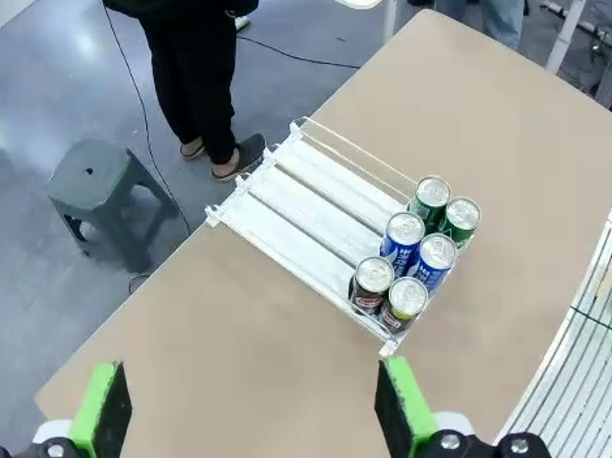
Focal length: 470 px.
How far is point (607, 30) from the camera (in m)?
2.178
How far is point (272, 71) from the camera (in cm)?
222.4
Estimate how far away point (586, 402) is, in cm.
69.0
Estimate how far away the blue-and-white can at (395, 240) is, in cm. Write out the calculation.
True span ≈ 4.8 cm
Edges: (383, 236), (416, 249)
Span in pixels = √((416 − 383)² + (249 − 236)²) = 35 px
Distance = focal length × true span / span in pixels = 470 × 4.8 / 35 = 64.5 cm
